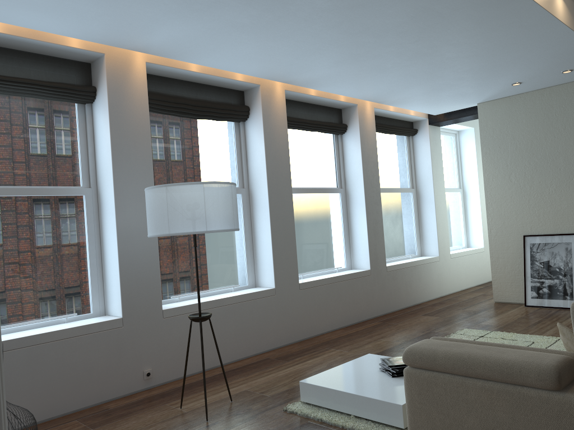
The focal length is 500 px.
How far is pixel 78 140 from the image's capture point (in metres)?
4.54

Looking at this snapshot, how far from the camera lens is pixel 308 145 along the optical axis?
675 centimetres

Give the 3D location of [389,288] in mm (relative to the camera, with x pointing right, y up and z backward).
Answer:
(1487, -1071, -7224)

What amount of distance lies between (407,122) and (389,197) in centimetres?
143

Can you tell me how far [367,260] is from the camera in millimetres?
6967

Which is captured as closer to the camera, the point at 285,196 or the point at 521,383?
the point at 521,383

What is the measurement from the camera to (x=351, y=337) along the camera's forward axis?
19.2 ft

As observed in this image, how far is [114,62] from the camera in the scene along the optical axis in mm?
4434

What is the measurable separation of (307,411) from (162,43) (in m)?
3.19

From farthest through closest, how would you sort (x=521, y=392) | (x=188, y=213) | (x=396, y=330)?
(x=396, y=330) > (x=188, y=213) > (x=521, y=392)

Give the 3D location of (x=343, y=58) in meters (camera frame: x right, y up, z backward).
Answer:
(0.56, 1.57, -4.97)

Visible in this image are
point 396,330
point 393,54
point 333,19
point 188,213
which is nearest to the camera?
point 188,213

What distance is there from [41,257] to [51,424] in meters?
1.33

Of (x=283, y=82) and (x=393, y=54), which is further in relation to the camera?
(x=283, y=82)

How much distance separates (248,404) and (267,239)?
2183 mm

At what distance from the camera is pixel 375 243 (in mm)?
7064

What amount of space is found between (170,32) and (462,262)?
6.76 m

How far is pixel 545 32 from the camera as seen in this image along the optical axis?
4.66 m

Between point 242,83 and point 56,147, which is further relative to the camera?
point 242,83

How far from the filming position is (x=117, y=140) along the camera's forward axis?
4.41 metres

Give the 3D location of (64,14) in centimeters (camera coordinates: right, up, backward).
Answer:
(-160, 144, -357)

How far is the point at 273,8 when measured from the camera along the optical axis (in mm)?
3710

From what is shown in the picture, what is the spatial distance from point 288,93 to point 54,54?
107 inches
